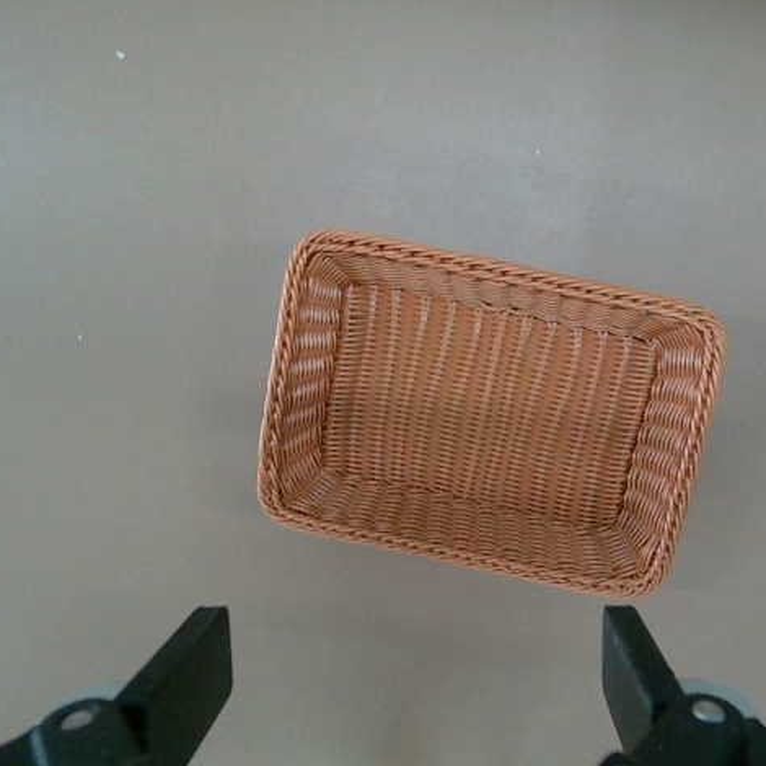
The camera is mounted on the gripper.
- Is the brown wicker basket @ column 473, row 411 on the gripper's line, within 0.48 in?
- No.
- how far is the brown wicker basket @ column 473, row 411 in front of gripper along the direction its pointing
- That'd be 392 mm.
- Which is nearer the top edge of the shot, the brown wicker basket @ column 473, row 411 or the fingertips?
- The brown wicker basket @ column 473, row 411 is nearer the top of the shot than the fingertips.
